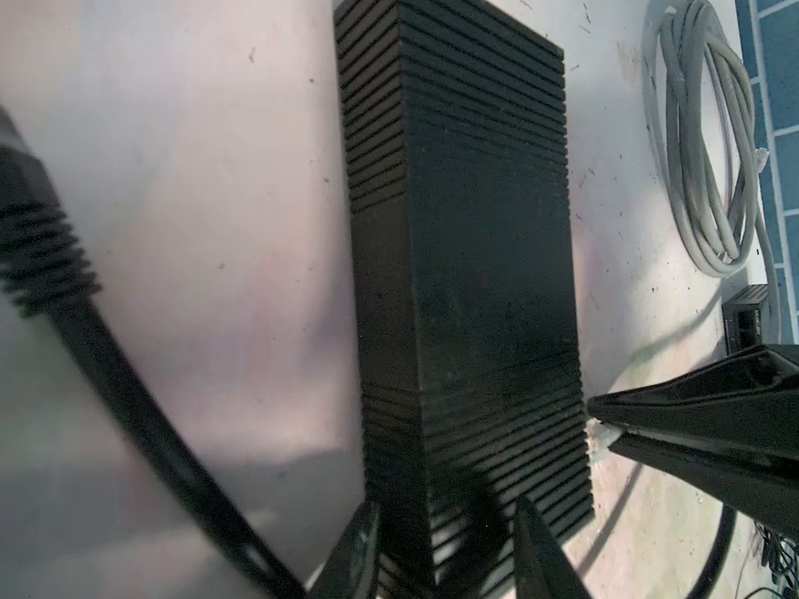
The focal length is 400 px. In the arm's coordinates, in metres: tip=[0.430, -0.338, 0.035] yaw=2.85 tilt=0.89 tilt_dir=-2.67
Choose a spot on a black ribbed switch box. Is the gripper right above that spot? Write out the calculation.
Black ribbed switch box: at (453, 81)
Spot straight below the gripper: (440, 516)
Offset right in the image ≈ -0.003 m
Offset up in the image ≈ 0.096 m
Image right, in the arm's axes = (cos(yaw), sin(yaw)) = (cos(2.85), sin(2.85)) = (-0.958, 0.287)
Image up, in the arm's axes = (-sin(yaw), cos(yaw)) = (-0.287, -0.958)
Move = offset right × image right + offset up × image up = -0.003 × (-0.958, 0.287) + 0.096 × (-0.287, -0.958) = (-0.025, -0.093) m
Goal = tip + move = (0.430, -0.338) + (-0.025, -0.093) = (0.405, -0.431) m
Length of the move = √((-0.025)² + (-0.093)²) = 0.096 m
Lined up (within 0.02 m)? 0.096 ≥ 0.02, so no
